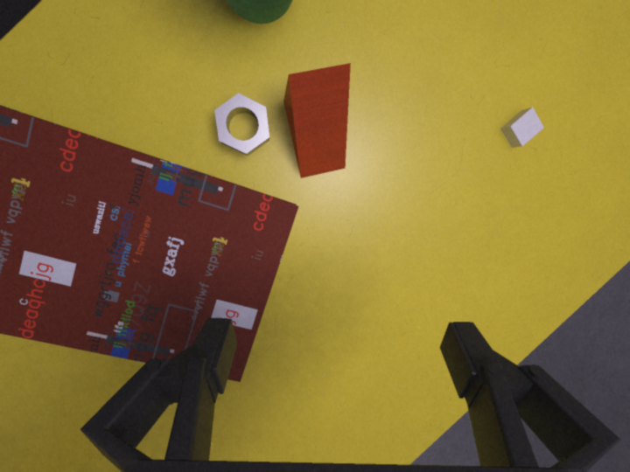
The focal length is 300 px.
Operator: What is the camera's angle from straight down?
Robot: 13 degrees.
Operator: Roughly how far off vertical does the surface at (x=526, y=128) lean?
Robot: 90 degrees.
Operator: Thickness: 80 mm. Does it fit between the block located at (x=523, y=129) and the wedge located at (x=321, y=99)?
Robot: Yes.
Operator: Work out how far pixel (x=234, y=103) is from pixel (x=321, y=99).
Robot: 68 mm.
